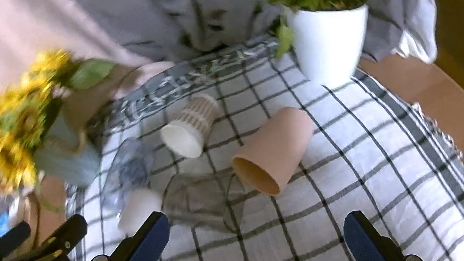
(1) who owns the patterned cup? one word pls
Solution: Unknown
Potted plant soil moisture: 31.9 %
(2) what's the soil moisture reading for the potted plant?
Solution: 31.9 %
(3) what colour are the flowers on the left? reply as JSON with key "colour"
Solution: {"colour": "yellow"}
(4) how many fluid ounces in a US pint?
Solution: 16 fluid ounces
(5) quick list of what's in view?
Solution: Cups, flowers, potted plant, checked cloth, gripper
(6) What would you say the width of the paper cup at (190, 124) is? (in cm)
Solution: 5.8
